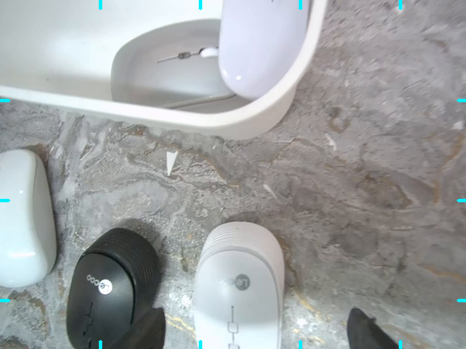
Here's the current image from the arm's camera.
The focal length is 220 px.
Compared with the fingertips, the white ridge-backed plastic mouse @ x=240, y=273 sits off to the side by 0.4 in to the left.
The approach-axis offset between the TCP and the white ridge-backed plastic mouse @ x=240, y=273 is 1.5 in.
